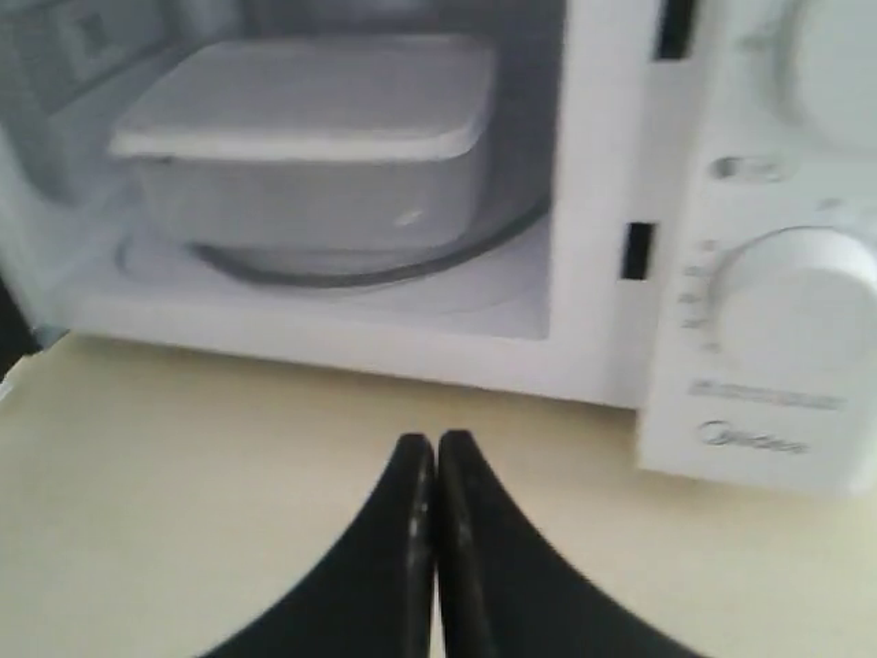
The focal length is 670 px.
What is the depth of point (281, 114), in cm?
31.9
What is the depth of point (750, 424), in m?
0.240
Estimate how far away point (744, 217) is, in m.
0.193
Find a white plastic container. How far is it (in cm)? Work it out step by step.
Location: (309, 118)
Opposite edges: (132, 160), (489, 149)
Size in the image = √((489 - 132)² + (160 - 149)²) = 357 px
Real size ≈ 17.2 cm
Distance from the camera = focal length · real size / size in the image = 670 · 17.2 / 357 = 32.3 cm
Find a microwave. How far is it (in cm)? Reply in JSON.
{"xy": [768, 398], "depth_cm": 23.1}
